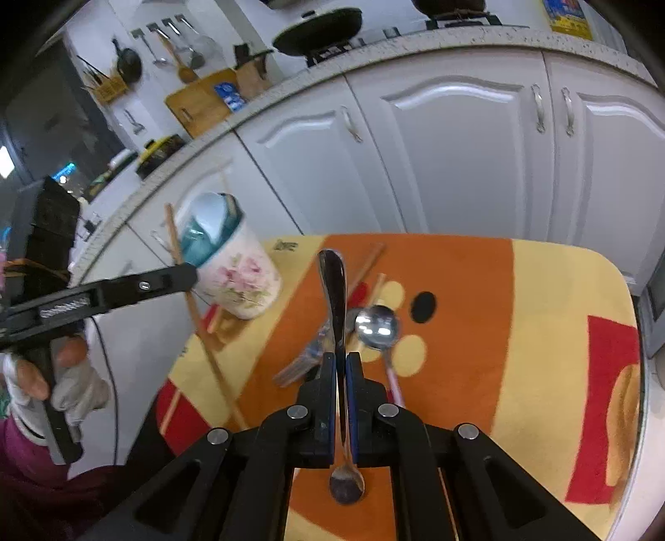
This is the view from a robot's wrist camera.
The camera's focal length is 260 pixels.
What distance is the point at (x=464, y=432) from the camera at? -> The camera is 6.4 cm from the point at (x=464, y=432).
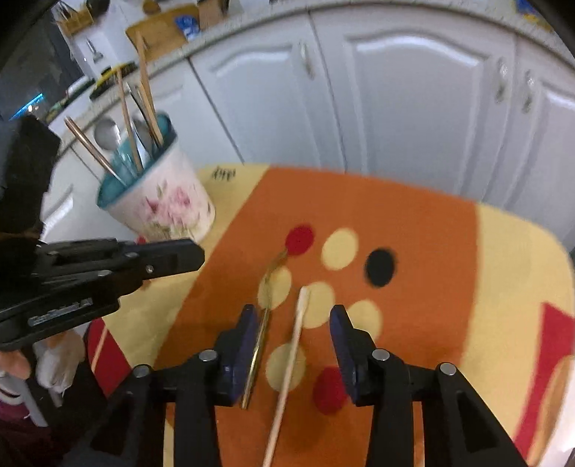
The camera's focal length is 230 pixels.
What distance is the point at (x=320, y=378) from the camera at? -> The camera is 14.0 cm from the point at (x=320, y=378).
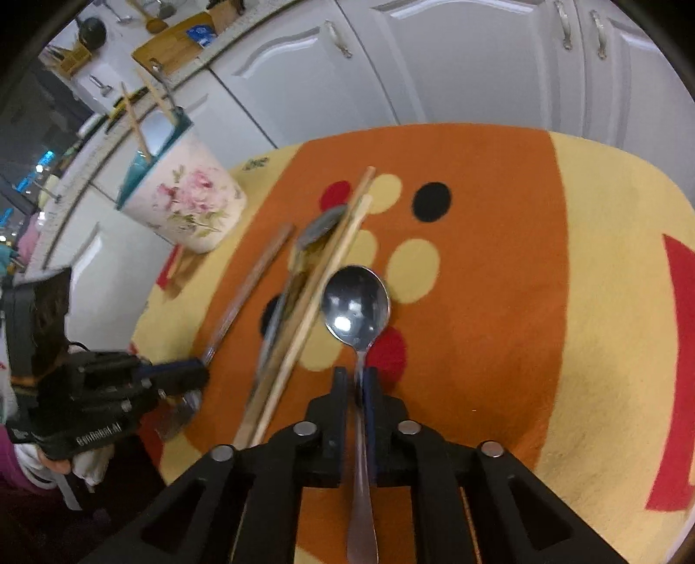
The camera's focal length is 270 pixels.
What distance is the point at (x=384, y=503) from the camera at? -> The camera is 10.1 cm from the point at (x=384, y=503).
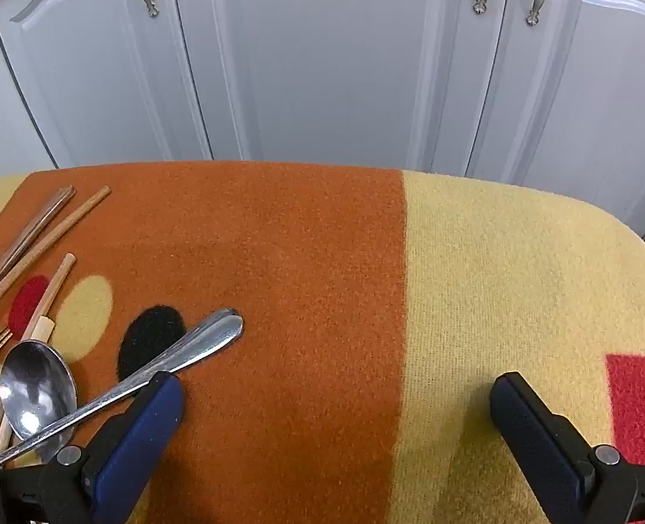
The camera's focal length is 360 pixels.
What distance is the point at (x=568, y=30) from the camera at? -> The camera is 32.4 cm from the point at (x=568, y=30).
